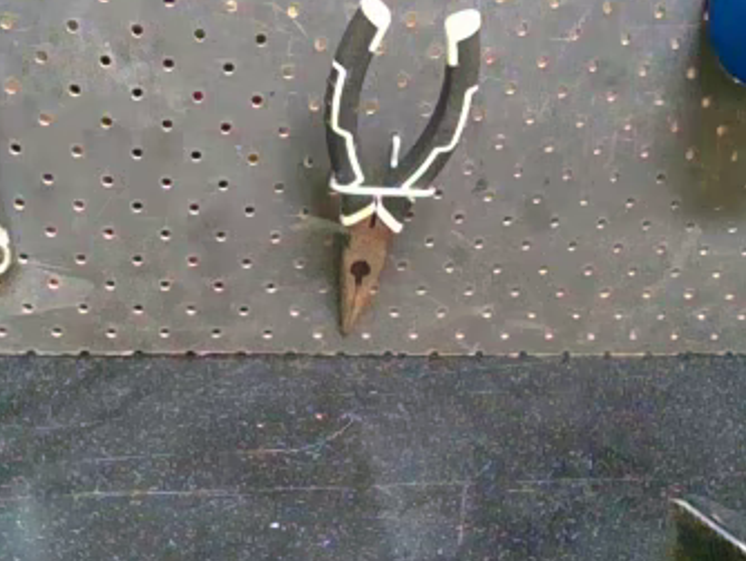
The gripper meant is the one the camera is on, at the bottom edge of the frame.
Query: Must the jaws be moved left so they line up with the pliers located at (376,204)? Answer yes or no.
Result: no
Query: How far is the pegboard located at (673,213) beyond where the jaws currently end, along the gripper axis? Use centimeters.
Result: approximately 29 centimeters
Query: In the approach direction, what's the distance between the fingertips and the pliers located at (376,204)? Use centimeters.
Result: approximately 23 centimeters
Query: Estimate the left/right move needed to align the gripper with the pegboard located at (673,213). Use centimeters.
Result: right: 18 centimeters
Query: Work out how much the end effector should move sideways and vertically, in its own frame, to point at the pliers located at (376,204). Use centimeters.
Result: right: 2 centimeters, down: 4 centimeters
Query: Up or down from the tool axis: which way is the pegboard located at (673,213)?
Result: down
